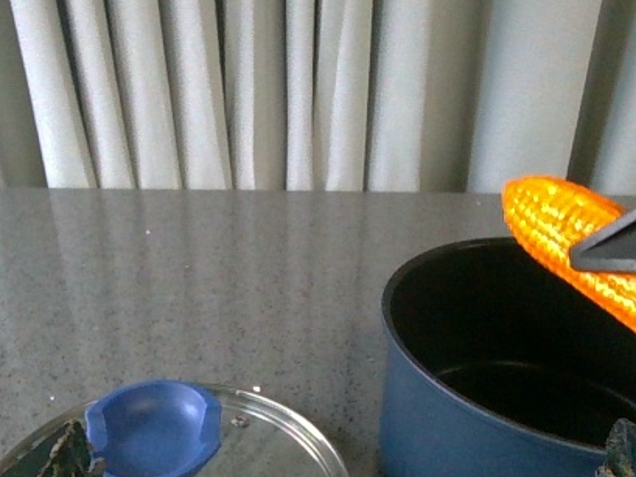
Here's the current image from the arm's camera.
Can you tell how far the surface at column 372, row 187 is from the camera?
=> About 680mm
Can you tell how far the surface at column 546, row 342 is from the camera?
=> About 367mm
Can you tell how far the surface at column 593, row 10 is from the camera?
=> About 602mm
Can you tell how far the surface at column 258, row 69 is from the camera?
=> About 607mm
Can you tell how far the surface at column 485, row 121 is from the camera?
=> About 674mm
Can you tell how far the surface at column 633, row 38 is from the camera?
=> About 636mm
